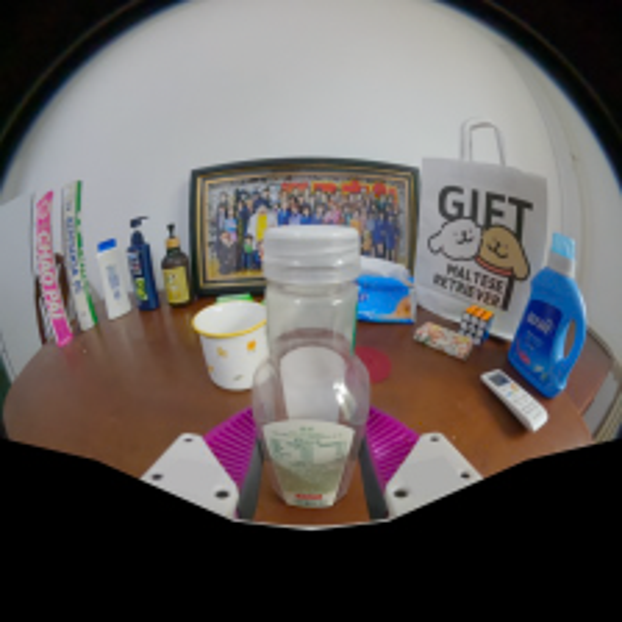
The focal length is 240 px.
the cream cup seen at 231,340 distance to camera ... 24.9 cm
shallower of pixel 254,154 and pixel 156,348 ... pixel 156,348
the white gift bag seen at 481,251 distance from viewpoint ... 37.1 cm
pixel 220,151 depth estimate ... 53.2 cm
